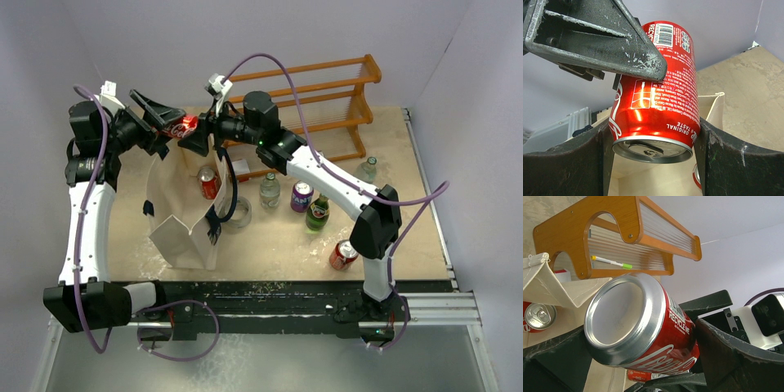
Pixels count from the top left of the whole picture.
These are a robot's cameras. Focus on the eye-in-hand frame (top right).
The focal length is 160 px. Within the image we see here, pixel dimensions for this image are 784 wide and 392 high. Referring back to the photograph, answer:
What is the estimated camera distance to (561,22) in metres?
0.101

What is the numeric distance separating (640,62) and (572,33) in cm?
4.9

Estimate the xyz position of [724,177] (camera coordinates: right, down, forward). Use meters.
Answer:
(0.033, 0.037, 0.074)

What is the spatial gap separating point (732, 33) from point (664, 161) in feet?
2.049

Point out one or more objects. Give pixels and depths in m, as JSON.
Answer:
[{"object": "cola can", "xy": [658, 94], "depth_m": 0.099}]

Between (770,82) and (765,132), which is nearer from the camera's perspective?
(765,132)

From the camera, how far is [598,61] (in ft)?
0.321

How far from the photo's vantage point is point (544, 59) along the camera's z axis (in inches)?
19.40

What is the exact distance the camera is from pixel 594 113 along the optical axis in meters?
0.693

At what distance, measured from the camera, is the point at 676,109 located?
98mm

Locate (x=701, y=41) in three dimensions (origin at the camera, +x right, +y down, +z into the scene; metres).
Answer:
(0.176, -0.207, 0.592)

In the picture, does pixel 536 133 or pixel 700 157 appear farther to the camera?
pixel 536 133

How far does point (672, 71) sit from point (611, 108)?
2.005 ft

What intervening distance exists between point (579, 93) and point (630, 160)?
0.355 meters

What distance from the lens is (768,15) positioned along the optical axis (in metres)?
0.541

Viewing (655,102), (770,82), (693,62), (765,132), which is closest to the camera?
(655,102)

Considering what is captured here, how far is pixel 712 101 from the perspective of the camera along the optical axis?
0.835 feet

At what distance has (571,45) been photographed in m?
0.104
